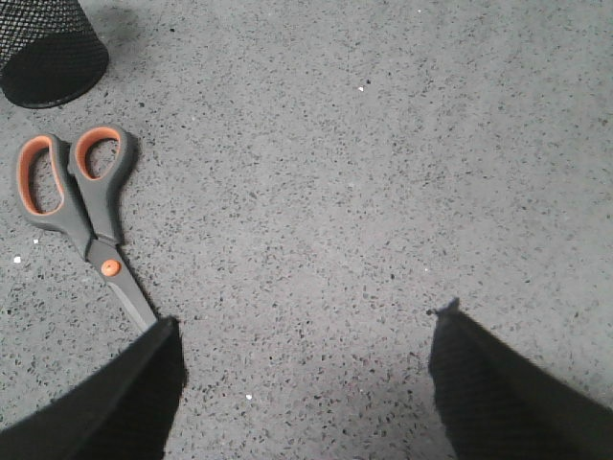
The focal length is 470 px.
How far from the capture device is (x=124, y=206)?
301mm

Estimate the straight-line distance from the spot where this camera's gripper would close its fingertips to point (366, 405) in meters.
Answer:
0.13

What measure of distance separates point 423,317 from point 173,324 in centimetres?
16.8

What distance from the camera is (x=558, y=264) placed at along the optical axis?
259 mm

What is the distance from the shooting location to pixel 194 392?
0.24m

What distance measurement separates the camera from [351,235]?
0.912 feet

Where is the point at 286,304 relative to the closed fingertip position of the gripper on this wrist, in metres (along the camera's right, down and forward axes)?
(-0.014, 0.015, 0.141)

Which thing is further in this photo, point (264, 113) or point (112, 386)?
point (264, 113)

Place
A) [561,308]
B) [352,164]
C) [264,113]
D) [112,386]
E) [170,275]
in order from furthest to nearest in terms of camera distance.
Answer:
1. [264,113]
2. [352,164]
3. [170,275]
4. [561,308]
5. [112,386]

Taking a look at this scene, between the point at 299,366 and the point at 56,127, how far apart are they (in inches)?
9.75

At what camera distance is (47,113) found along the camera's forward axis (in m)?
0.35

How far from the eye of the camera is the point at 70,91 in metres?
0.35

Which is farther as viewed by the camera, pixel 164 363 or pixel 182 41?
pixel 182 41

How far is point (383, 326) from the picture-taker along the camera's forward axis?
24.8 cm

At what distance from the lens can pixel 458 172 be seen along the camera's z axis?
29.5cm

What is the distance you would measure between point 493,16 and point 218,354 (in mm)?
322

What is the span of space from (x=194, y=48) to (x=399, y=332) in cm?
27.3

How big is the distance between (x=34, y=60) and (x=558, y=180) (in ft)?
1.18

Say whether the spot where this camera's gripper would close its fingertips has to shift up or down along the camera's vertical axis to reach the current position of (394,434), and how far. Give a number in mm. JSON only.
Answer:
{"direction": "down", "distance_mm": 69}

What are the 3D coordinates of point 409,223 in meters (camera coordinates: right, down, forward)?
(0.059, 0.002, 0.279)

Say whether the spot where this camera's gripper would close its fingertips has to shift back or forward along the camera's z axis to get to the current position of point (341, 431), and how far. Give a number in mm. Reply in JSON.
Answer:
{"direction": "forward", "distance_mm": 107}

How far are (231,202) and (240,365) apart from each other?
102 millimetres

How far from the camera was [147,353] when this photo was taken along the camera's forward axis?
0.09 meters

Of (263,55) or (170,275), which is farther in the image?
(263,55)

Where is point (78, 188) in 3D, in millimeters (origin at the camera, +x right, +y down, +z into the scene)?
(-149, -21, 304)

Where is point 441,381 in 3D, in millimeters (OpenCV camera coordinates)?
(30, 37, 109)

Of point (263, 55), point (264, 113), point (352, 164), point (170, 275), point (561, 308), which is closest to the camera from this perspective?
point (561, 308)
